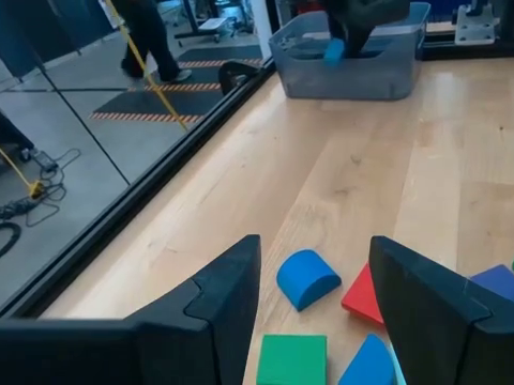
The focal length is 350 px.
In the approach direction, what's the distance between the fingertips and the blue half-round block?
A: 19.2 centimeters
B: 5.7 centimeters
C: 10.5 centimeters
C
